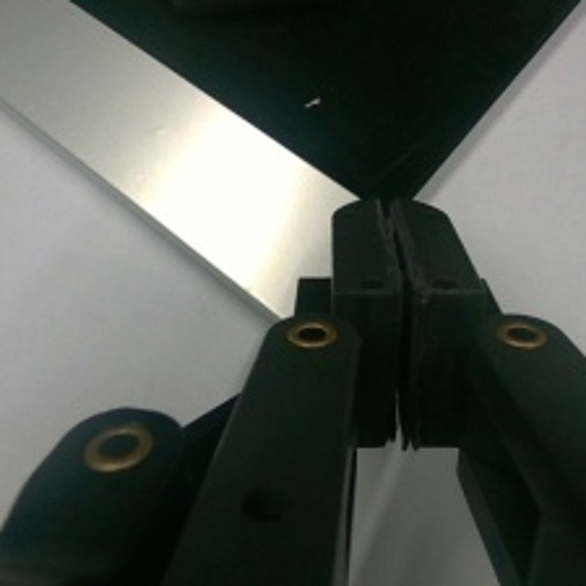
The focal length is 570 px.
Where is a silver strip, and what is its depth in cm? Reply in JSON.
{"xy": [191, 157], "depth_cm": 12.3}
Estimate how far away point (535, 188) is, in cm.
12.1
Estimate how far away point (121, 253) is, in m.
0.115
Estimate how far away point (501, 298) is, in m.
0.111
